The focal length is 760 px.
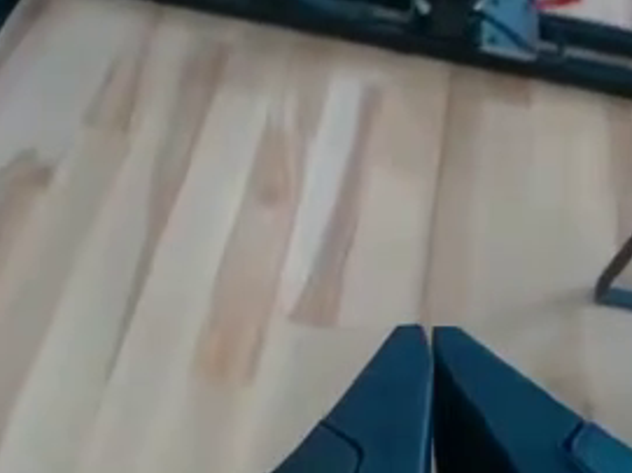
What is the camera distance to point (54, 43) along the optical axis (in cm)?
63.8

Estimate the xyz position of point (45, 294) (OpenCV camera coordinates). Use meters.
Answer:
(-0.174, 0.038, 0.506)

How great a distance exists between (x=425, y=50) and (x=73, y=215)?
0.325 m

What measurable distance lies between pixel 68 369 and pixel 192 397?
0.078 meters

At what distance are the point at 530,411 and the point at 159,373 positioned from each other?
1.395 feet

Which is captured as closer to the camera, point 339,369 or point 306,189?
point 339,369

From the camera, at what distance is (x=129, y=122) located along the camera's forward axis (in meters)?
0.596

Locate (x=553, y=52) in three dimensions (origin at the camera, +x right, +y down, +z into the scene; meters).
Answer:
(0.211, -0.163, 0.659)

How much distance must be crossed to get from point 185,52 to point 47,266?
8.94 inches

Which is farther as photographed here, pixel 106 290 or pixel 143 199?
pixel 143 199

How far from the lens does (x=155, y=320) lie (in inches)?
19.68

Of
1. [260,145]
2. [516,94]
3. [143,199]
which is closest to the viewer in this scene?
[143,199]

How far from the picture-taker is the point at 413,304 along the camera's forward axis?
20.50 inches

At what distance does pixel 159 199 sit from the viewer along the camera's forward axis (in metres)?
0.556

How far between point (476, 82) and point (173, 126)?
260 millimetres

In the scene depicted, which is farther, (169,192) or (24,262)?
(169,192)

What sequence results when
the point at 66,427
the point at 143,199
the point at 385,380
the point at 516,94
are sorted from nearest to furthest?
the point at 385,380
the point at 66,427
the point at 143,199
the point at 516,94

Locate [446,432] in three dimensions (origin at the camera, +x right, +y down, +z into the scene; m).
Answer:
(0.016, 0.023, 0.090)

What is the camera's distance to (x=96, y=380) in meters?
0.474

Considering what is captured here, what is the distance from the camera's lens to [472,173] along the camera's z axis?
0.594 metres

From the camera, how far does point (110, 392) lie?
1.545ft

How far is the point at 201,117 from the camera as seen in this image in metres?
0.604
